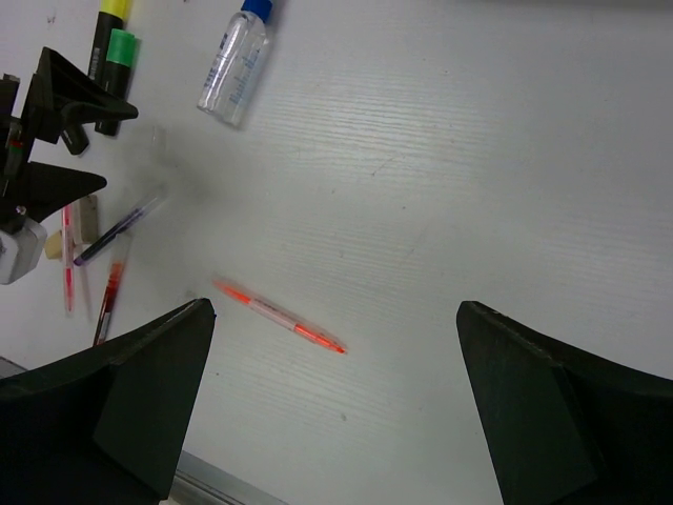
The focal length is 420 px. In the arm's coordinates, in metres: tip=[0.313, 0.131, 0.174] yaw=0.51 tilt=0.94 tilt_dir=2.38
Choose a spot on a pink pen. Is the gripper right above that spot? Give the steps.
Pink pen: pixel (66, 255)
Spot straight below the gripper: (424, 283)
Error right in the picture ~ -0.385 m
Error up in the picture ~ 0.025 m
Picture right, in the arm's axes = (cos(yaw), sin(yaw)) = (cos(0.51), sin(0.51)) = (0.873, 0.488)
Picture up, in the arm's axes = (-sin(yaw), cos(yaw)) = (-0.488, 0.873)
Move = error right * picture right + error up * picture up = -0.385 * (0.873, 0.488) + 0.025 * (-0.488, 0.873) = (-0.348, -0.166) m
Target = tip + move = (0.313, 0.131) + (-0.348, -0.166) = (-0.035, -0.035) m
Length of the move = sqrt((-0.348)**2 + (-0.166)**2) = 0.386 m
Lined up (within 0.02 m)? 0.386 >= 0.02, so no
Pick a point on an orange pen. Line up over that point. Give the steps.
Orange pen: pixel (263, 307)
Spot straight below the gripper: (424, 283)
Error right in the picture ~ -0.138 m
Error up in the picture ~ -0.023 m
Picture right, in the arm's axes = (cos(yaw), sin(yaw)) = (cos(0.51), sin(0.51)) = (0.873, 0.488)
Picture up, in the arm's axes = (-sin(yaw), cos(yaw)) = (-0.488, 0.873)
Move = error right * picture right + error up * picture up = -0.138 * (0.873, 0.488) + (-0.023) * (-0.488, 0.873) = (-0.109, -0.087) m
Target = tip + move = (0.313, 0.131) + (-0.109, -0.087) = (0.204, 0.044) m
Length of the move = sqrt((-0.109)**2 + (-0.087)**2) = 0.139 m
Lined up before moving (within 0.02 m)? 0.139 >= 0.02, so no
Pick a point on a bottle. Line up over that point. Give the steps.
Bottle: pixel (244, 47)
Spot straight below the gripper: (424, 283)
Error right in the picture ~ -0.142 m
Error up in the picture ~ 0.195 m
Picture right, in the arm's axes = (cos(yaw), sin(yaw)) = (cos(0.51), sin(0.51)) = (0.873, 0.488)
Picture up, in the arm's axes = (-sin(yaw), cos(yaw)) = (-0.488, 0.873)
Move = error right * picture right + error up * picture up = -0.142 * (0.873, 0.488) + 0.195 * (-0.488, 0.873) = (-0.219, 0.101) m
Target = tip + move = (0.313, 0.131) + (-0.219, 0.101) = (0.094, 0.232) m
Length of the move = sqrt((-0.219)**2 + 0.101**2) = 0.241 m
Lined up before moving (within 0.02 m)? 0.241 >= 0.02, so no
